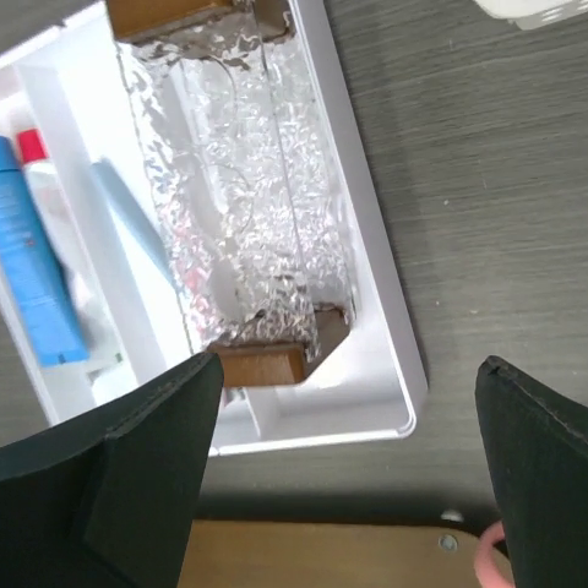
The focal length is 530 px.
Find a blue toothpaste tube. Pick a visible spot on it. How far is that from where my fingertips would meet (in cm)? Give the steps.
Where the fingertips would meet: pixel (344, 365), depth ≈ 14.9 cm
Blue toothpaste tube: pixel (20, 244), depth ≈ 32.7 cm
Ahead = object depth - fingertip depth = 32.7 - 14.9 = 17.8 cm
Right of the fingertips ≈ -20.5 cm
Down from the fingertips ≈ -5.3 cm
Total distance = √(ahead² + right² + down²) = √(17.8² + (-20.5)² + (-5.3)²) = 27.7 cm
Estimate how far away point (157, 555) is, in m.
0.102
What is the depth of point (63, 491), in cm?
7.0
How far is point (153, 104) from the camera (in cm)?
25.2
